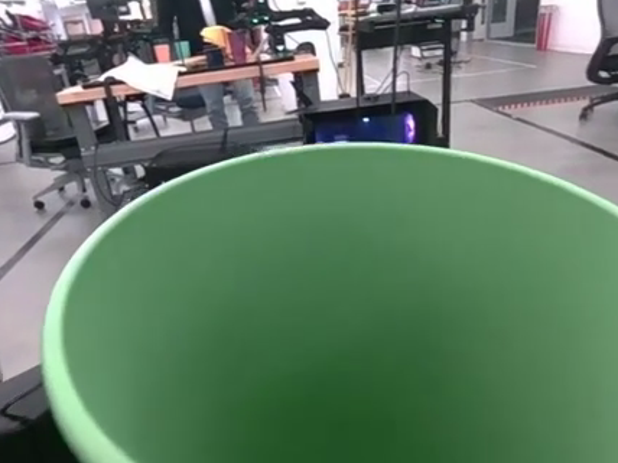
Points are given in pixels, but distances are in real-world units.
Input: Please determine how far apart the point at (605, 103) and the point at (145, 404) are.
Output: About 4.38 m
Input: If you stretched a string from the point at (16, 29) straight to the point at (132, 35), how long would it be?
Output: About 2.11 m
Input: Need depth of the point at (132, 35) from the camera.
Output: About 2.40 m
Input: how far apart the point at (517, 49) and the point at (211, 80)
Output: About 4.47 m
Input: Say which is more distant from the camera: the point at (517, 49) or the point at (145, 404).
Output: The point at (517, 49)
